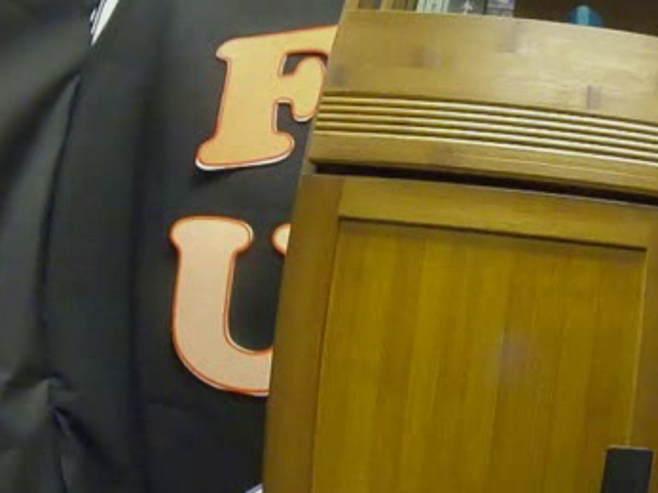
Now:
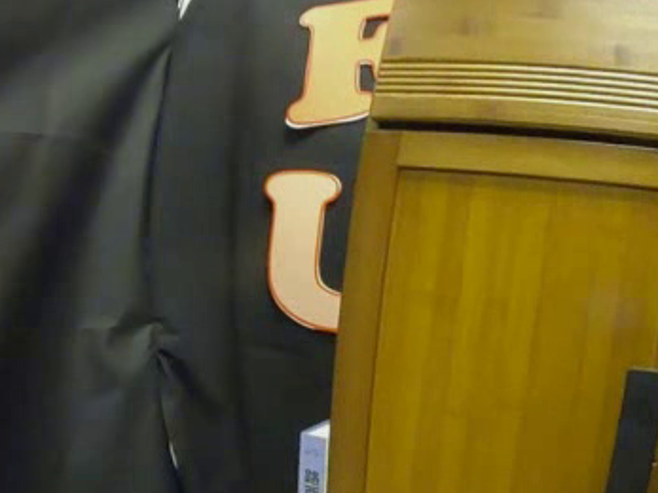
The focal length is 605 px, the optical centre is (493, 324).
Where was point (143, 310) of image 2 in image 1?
[38, 363]
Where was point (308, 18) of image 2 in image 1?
[226, 50]
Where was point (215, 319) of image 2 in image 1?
[115, 376]
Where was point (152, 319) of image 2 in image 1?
[49, 374]
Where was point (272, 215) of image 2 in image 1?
[176, 264]
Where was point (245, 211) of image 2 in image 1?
[148, 258]
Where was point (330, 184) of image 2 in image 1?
[242, 233]
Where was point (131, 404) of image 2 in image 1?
[29, 465]
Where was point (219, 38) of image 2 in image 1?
[130, 68]
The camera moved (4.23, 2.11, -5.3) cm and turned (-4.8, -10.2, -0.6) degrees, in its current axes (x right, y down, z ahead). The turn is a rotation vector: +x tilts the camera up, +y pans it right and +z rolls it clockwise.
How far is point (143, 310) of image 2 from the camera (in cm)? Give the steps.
Same point in image 1: (38, 363)
Lens distortion: too large to triangulate
Depth ≈ 103.9 cm
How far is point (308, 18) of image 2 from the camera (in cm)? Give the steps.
Same point in image 1: (226, 50)
Lens distortion: too large to triangulate
Depth ≈ 102.6 cm
